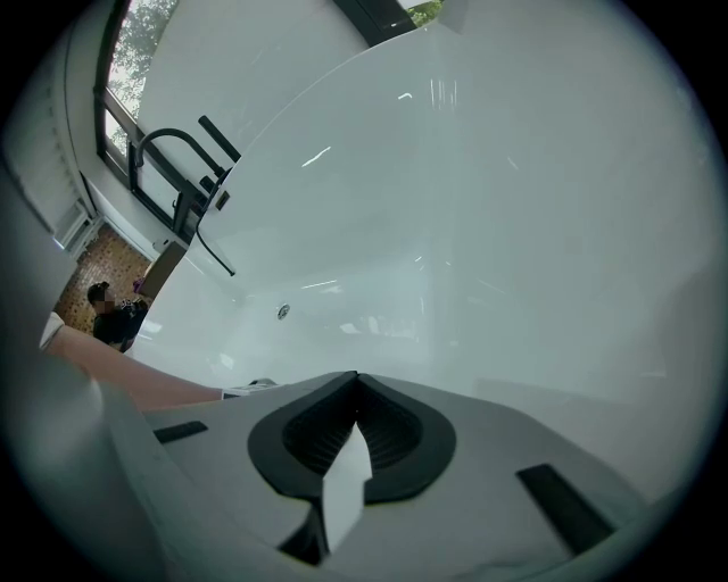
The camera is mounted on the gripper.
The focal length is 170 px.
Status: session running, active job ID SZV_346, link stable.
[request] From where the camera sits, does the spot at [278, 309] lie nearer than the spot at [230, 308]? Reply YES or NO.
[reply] YES
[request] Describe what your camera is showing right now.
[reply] A fisheye view looks into a glossy white basin like a bathtub, with a dark curved faucet and a window at the upper left, a person in dark clothing in the background, and a grey and black gripper at the bottom.
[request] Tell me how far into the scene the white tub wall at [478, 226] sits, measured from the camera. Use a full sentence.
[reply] The white tub wall at [478, 226] is at a depth of 28.2 centimeters.
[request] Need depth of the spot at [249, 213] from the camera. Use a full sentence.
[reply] The spot at [249, 213] sits 45.2 centimeters from the camera.
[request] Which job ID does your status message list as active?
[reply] The active job ID is SZV_346.
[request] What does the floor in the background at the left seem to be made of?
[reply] It seems to be made of brown brick or tile.
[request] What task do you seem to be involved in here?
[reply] Possibly cleaning a bathtub
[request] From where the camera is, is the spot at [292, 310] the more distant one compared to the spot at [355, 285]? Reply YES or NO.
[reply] YES
